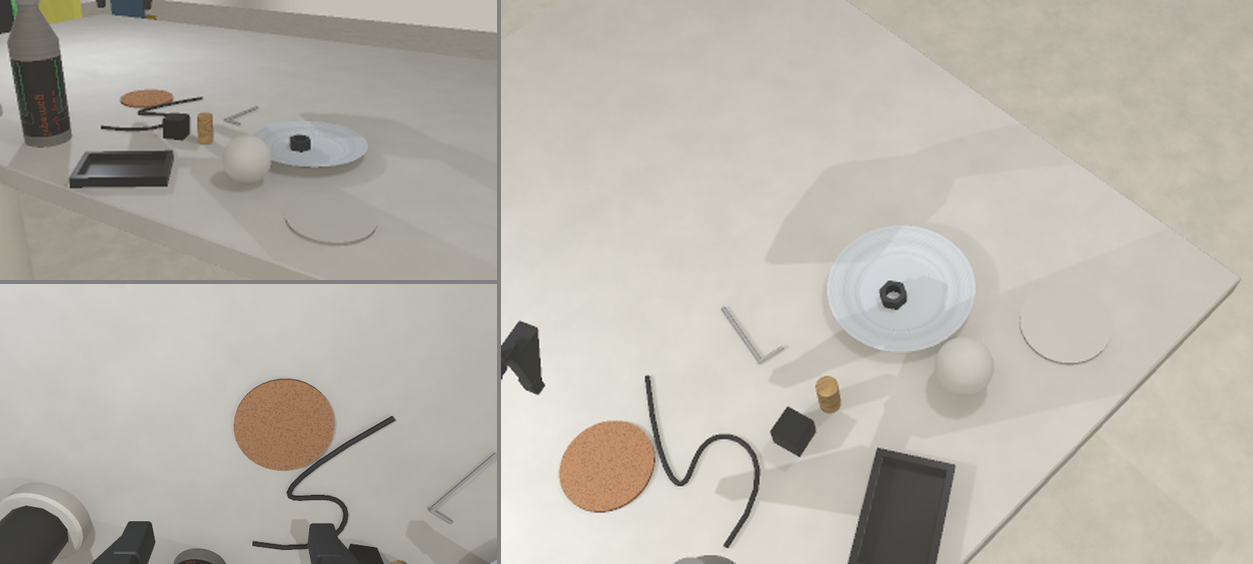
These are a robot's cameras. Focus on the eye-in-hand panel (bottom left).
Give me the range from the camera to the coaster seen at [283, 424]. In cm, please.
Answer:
about 27.0 cm
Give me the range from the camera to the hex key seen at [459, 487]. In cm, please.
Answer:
about 29.0 cm
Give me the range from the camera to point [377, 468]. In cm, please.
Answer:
about 29.0 cm
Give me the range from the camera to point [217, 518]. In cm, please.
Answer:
about 32.4 cm
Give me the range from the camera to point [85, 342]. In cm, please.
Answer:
about 25.1 cm
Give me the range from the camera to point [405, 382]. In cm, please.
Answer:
about 25.4 cm
